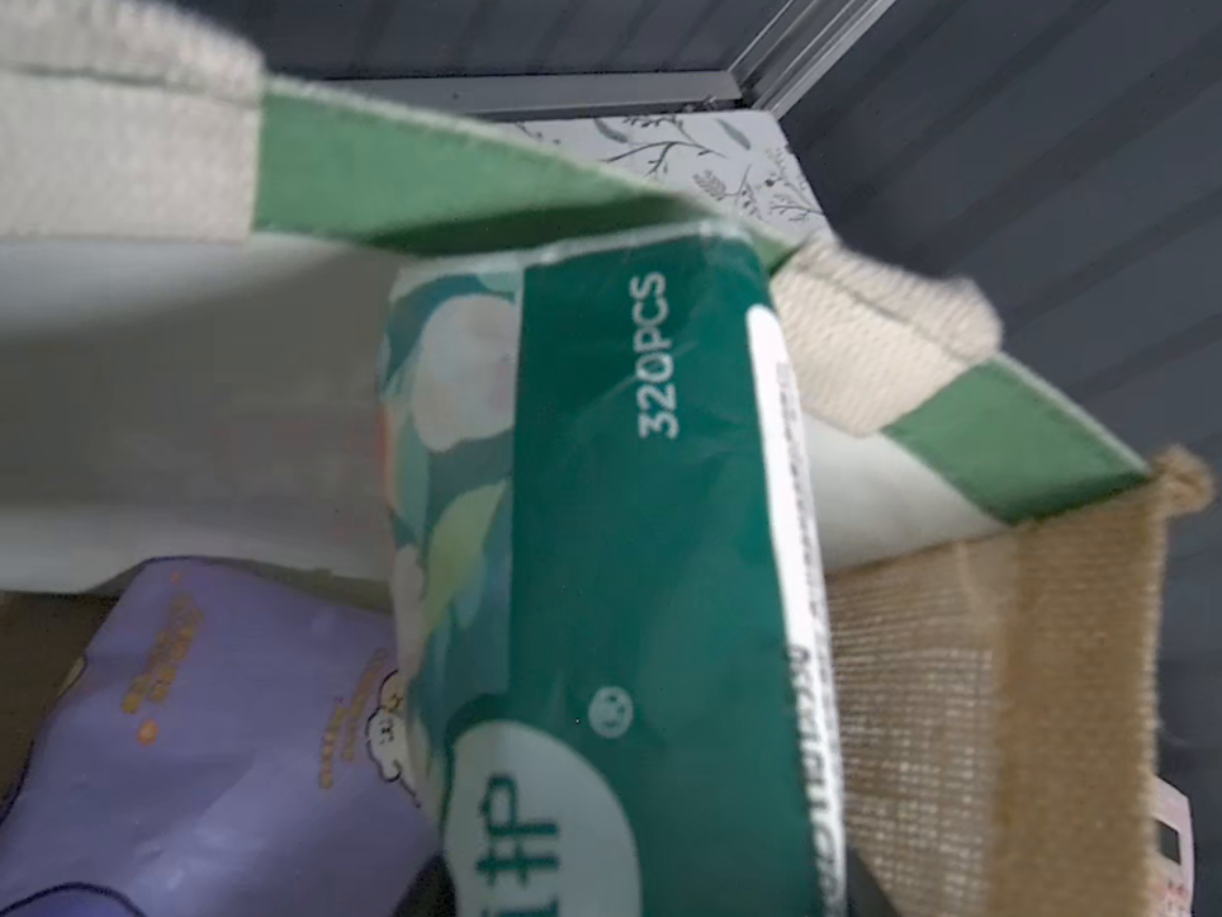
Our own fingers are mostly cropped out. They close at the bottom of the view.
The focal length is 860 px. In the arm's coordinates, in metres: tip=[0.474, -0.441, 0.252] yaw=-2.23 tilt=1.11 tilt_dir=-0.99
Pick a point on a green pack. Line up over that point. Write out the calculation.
Green pack: at (607, 580)
Going straight down, the gripper lands at: (638, 895)
Error right in the image ≈ -0.016 m
Error up in the image ≈ 0.026 m
Image right, in the arm's axes = (cos(yaw), sin(yaw)) = (cos(-2.23), sin(-2.23)) = (-0.612, -0.790)
Image up, in the arm's axes = (-sin(yaw), cos(yaw)) = (0.790, -0.612)
Move = error right * image right + error up * image up = -0.016 * (-0.612, -0.790) + 0.026 * (0.790, -0.612) = (0.030, -0.003) m
Goal = tip + move = (0.474, -0.441) + (0.030, -0.003) = (0.504, -0.444) m
Length of the move = sqrt(0.030^2 + (-0.003)^2) = 0.030 m
Lined up already (within 0.02 m)? 0.030 >= 0.02, so no
